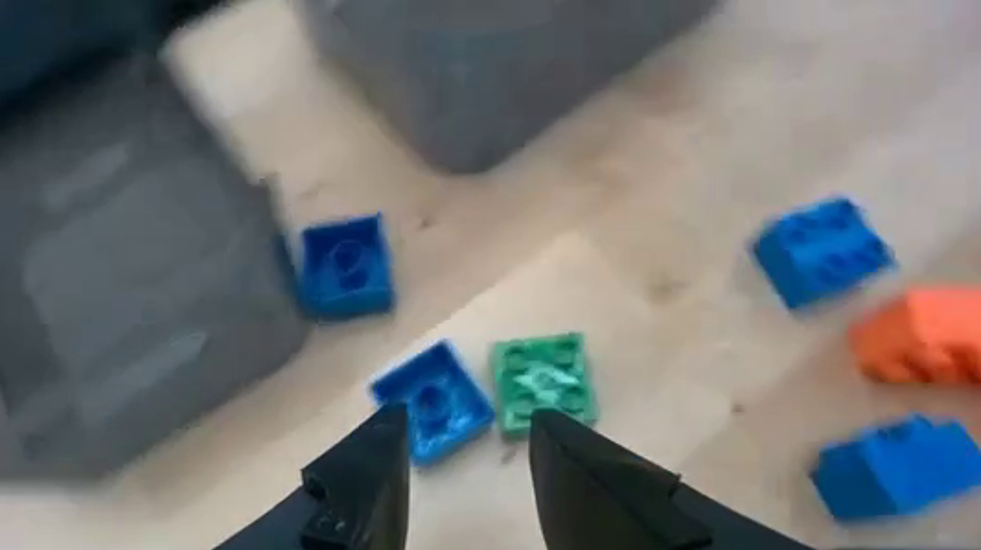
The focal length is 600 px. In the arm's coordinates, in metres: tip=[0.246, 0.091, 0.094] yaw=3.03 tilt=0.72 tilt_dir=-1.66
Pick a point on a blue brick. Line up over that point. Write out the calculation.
Blue brick: pixel (429, 383)
Going straight down, the gripper lands at: (447, 504)
Gap right in the picture ≈ -0.006 m
Gap up in the picture ≈ 0.040 m
Picture right, in the arm's axes = (cos(yaw), sin(yaw)) = (cos(3.03), sin(3.03)) = (-0.994, 0.111)
Picture up, in the arm's axes = (-sin(yaw), cos(yaw)) = (-0.111, -0.994)
Move = gap right · picture right + gap up · picture up = -0.006 · (-0.994, 0.111) + 0.040 · (-0.111, -0.994) = (0.002, -0.040) m
Target = tip + move = (0.246, 0.091) + (0.002, -0.040) = (0.248, 0.051) m
Distance to move = √(0.002² + (-0.040)²) = 0.040 m
Lined up before moving (within 0.02 m)? 0.040 ≥ 0.02, so no
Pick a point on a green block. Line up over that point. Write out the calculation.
Green block: pixel (540, 365)
Going straight down, the gripper lands at: (447, 504)
Gap right in the picture ≈ 0.032 m
Gap up in the picture ≈ 0.046 m
Picture right, in the arm's axes = (cos(yaw), sin(yaw)) = (cos(3.03), sin(3.03)) = (-0.994, 0.111)
Picture up, in the arm's axes = (-sin(yaw), cos(yaw)) = (-0.111, -0.994)
Move = gap right · picture right + gap up · picture up = 0.032 · (-0.994, 0.111) + 0.046 · (-0.111, -0.994) = (-0.037, -0.042) m
Target = tip + move = (0.246, 0.091) + (-0.037, -0.042) = (0.209, 0.049) m
Distance to move = √((-0.037)² + (-0.042)²) = 0.056 m
Lined up before moving (within 0.02 m)? 0.056 ≥ 0.02, so no
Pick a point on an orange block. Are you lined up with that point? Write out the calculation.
Orange block: pixel (924, 343)
Going straight down, the gripper lands at: (447, 504)
Gap right in the picture ≈ 0.154 m
Gap up in the picture ≈ 0.046 m
Picture right, in the arm's axes = (cos(yaw), sin(yaw)) = (cos(3.03), sin(3.03)) = (-0.994, 0.111)
Picture up, in the arm's axes = (-sin(yaw), cos(yaw)) = (-0.111, -0.994)
Move = gap right · picture right + gap up · picture up = 0.154 · (-0.994, 0.111) + 0.046 · (-0.111, -0.994) = (-0.158, -0.029) m
Target = tip + move = (0.246, 0.091) + (-0.158, -0.029) = (0.088, 0.062) m
Distance to move = √((-0.158)² + (-0.029)²) = 0.161 m
Lined up (within 0.02 m)? 0.161 ≥ 0.02, so no
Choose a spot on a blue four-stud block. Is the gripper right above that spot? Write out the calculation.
Blue four-stud block: pixel (911, 462)
Going straight down, the gripper lands at: (447, 504)
Gap right in the picture ≈ 0.139 m
Gap up in the picture ≈ 0.009 m
Picture right, in the arm's axes = (cos(yaw), sin(yaw)) = (cos(3.03), sin(3.03)) = (-0.994, 0.111)
Picture up, in the arm's axes = (-sin(yaw), cos(yaw)) = (-0.111, -0.994)
Move = gap right · picture right + gap up · picture up = 0.139 · (-0.994, 0.111) + 0.009 · (-0.111, -0.994) = (-0.139, 0.006) m
Target = tip + move = (0.246, 0.091) + (-0.139, 0.006) = (0.107, 0.097) m
Distance to move = √((-0.139)² + 0.006²) = 0.139 m
Lined up (within 0.02 m)? 0.139 ≥ 0.02, so no
